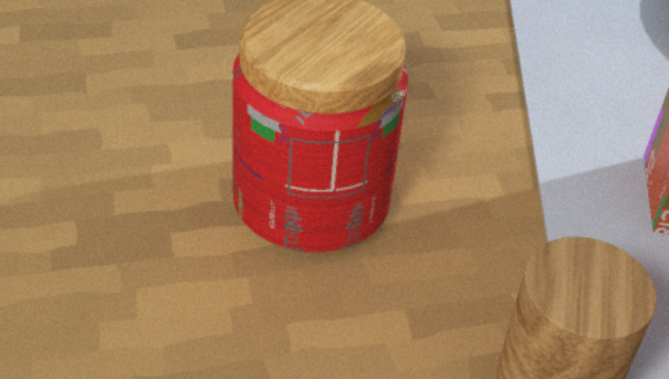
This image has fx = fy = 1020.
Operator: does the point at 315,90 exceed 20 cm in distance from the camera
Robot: yes
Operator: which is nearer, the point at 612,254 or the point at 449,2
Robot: the point at 612,254
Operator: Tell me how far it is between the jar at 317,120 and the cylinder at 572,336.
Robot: 13.3 cm
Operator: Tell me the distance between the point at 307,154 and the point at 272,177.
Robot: 2.3 cm
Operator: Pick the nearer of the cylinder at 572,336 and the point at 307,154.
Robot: the cylinder at 572,336
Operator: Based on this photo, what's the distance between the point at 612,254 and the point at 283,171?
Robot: 14.0 cm
